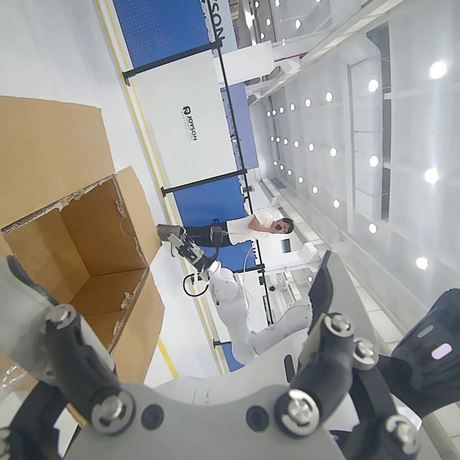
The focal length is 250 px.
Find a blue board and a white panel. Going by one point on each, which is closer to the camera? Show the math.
Blue board: at (158, 15), depth ≈ 240.2 cm
White panel: at (196, 127), depth ≈ 286.3 cm
Depths: 240.2 < 286.3
Closer to the camera: blue board
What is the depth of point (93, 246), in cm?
56.3
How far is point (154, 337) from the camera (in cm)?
52.9
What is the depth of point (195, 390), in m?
0.635
